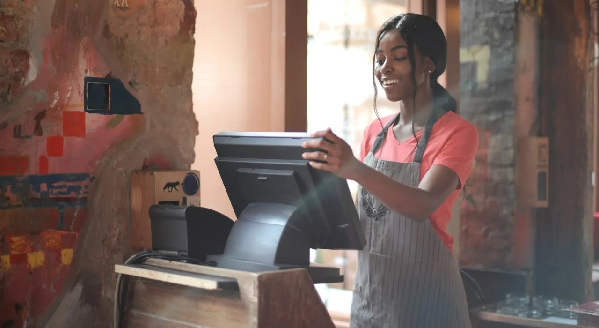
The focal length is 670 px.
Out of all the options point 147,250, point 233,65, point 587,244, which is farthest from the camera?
point 587,244

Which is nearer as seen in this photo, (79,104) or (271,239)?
(271,239)

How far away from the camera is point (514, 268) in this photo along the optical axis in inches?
139

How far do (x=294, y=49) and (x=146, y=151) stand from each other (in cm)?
82

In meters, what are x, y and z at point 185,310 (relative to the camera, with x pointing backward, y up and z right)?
(-1.48, -0.32, -0.25)

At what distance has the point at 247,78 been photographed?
8.21ft

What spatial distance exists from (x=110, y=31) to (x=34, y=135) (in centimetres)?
38

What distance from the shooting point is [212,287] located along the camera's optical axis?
131 centimetres

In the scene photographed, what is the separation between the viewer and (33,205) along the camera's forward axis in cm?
174

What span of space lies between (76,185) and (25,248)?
8.3 inches

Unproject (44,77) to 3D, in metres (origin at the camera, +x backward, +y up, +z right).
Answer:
(-1.75, 0.23, -0.66)

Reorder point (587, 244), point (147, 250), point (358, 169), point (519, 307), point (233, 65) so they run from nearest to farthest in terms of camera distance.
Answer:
point (358, 169)
point (147, 250)
point (233, 65)
point (519, 307)
point (587, 244)

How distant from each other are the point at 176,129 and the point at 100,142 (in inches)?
10.7

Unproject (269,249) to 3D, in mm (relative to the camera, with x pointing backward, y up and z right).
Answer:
(-1428, -180, -63)

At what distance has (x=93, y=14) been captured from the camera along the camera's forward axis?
1.87 m

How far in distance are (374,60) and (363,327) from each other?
76cm

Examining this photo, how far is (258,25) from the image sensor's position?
2.53m

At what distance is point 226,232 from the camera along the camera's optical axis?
5.43 feet

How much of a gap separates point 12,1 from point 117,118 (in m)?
0.42

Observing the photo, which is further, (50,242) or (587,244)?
(587,244)

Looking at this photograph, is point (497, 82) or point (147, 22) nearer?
point (147, 22)

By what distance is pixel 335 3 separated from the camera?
4.57 m

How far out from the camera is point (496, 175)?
3.55m
